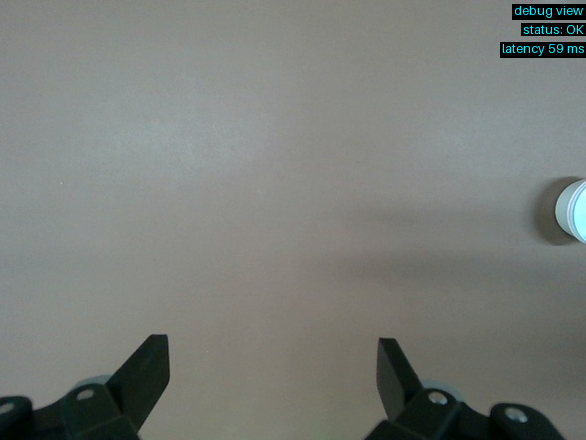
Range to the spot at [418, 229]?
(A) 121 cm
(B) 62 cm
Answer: (B)
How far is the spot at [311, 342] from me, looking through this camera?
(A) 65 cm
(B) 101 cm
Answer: (A)
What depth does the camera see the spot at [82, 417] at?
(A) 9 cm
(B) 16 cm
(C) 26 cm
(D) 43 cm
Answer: (A)
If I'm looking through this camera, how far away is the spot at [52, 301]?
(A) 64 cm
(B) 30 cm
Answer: (A)
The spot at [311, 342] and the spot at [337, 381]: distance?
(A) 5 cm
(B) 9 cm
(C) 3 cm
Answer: (B)
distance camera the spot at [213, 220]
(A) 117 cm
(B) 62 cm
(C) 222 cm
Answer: (B)
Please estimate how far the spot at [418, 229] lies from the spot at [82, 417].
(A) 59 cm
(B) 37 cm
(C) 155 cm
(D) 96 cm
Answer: (A)
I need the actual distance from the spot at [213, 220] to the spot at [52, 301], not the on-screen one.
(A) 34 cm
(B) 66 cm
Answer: (A)
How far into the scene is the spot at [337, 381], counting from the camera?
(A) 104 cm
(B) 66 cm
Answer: (B)
